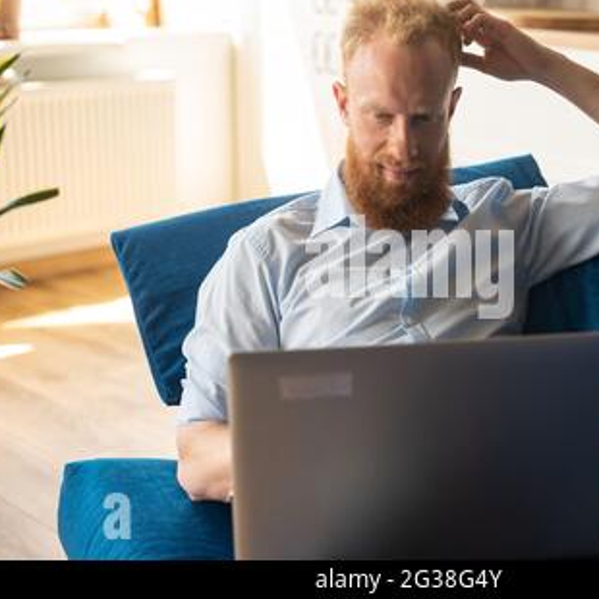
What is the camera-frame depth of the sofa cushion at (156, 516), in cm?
175.9
